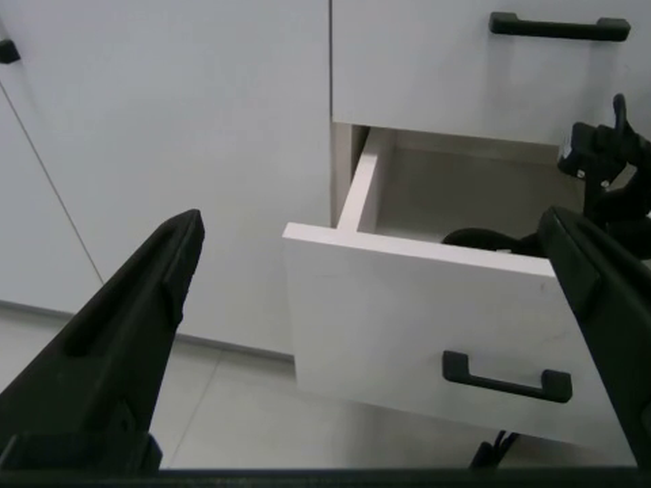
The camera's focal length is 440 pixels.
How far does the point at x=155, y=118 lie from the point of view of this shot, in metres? 0.492 m
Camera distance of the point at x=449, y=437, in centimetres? 70.6 cm
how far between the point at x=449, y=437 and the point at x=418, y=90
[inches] 21.9 in
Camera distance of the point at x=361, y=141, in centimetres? 48.8 cm
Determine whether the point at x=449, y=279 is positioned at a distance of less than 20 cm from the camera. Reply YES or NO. NO
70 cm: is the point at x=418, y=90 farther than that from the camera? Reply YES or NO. NO
